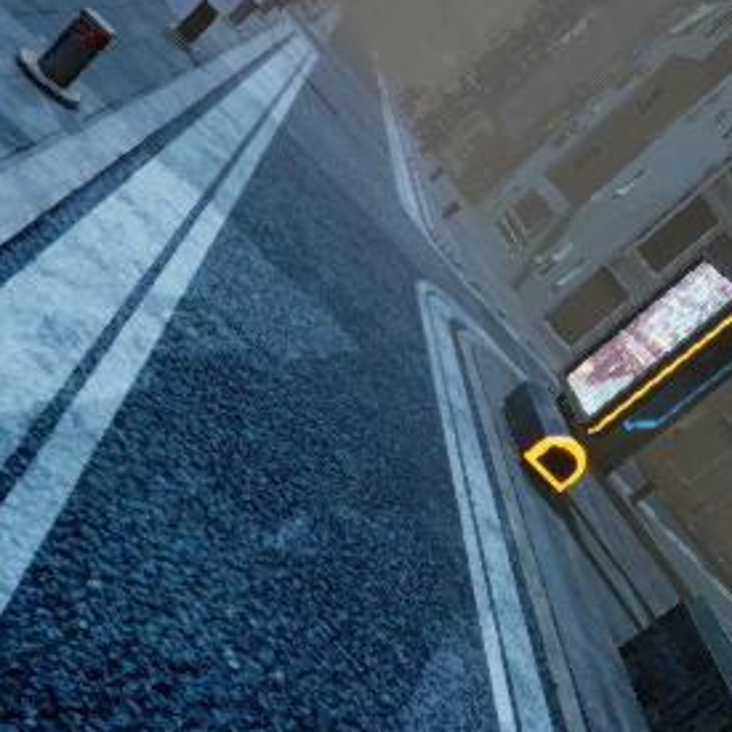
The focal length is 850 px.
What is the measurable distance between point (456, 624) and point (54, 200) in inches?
139

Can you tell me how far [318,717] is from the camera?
3.74 metres

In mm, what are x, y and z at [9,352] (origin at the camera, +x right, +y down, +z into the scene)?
(-1501, -15, 4200)

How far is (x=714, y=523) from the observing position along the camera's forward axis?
1043 inches

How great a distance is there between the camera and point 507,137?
3963 cm

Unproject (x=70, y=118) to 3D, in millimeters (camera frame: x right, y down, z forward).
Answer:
(-1990, -1682, 7002)

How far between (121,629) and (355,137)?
1792 centimetres

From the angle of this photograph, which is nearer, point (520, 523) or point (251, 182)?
point (520, 523)

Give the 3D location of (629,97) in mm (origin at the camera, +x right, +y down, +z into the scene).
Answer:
(9462, -9420, 30649)

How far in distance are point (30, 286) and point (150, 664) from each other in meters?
2.28

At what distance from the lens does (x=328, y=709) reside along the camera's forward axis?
12.6ft

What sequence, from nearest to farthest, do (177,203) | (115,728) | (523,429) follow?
(115,728) → (177,203) → (523,429)

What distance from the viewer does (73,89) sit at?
729 cm

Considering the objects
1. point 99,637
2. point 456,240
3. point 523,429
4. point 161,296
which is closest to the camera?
point 99,637

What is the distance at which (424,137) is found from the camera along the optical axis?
37630 mm

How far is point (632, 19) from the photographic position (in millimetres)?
35347

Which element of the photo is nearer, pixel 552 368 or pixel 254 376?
pixel 254 376

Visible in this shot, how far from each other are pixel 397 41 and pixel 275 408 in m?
83.0

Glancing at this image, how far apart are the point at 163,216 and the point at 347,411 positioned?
1.92 meters

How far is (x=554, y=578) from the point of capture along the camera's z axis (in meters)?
7.82

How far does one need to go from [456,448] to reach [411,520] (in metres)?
2.42

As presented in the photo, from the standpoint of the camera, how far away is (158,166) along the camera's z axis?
7.87 m

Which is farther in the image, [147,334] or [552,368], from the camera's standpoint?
[552,368]
